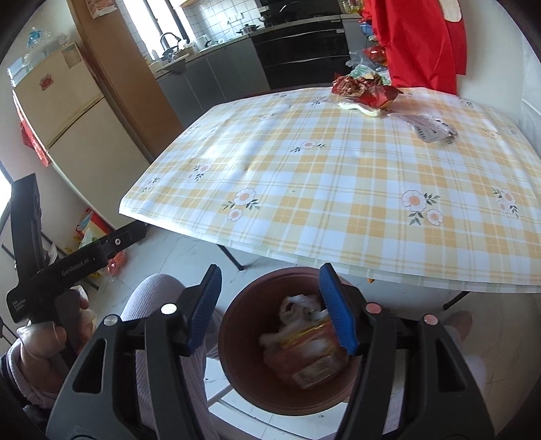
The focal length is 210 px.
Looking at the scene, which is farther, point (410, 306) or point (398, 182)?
point (410, 306)

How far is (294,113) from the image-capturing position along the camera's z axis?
49.7 centimetres

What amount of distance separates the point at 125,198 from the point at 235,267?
1.694ft

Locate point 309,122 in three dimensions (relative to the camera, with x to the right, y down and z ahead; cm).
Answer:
(9.0, -22.0, 44.5)

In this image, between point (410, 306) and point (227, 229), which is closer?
point (227, 229)

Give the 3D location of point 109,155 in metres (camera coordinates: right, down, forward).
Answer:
(-0.948, -0.358, 0.914)

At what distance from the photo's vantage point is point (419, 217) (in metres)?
0.22

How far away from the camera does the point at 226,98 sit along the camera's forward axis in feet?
5.97

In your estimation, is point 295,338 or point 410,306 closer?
point 295,338

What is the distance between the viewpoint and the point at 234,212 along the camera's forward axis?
0.33 m

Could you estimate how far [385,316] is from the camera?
0.225ft

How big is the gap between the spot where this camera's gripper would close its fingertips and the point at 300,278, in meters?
0.25

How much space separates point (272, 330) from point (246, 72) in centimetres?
229.9

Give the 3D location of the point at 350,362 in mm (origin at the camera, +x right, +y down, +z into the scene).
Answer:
(158, 289, 316)

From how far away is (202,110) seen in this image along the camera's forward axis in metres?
1.56

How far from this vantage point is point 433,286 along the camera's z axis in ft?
0.57

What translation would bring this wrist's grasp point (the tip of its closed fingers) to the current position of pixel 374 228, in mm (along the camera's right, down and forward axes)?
(127, -22, 108)

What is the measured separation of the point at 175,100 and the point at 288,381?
1.73m

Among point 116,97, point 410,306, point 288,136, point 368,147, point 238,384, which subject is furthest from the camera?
point 116,97

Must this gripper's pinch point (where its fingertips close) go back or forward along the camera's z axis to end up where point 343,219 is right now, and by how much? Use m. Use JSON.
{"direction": "forward", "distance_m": 0.131}

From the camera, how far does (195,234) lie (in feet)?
1.10

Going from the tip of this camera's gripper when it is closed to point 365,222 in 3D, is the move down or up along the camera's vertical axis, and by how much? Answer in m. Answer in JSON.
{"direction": "up", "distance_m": 0.029}

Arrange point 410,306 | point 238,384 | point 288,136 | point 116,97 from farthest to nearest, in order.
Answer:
point 116,97, point 410,306, point 288,136, point 238,384

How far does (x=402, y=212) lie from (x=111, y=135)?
1.37 m

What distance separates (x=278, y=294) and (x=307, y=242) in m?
0.18

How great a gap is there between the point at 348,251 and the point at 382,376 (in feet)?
0.65

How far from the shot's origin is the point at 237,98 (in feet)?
6.46
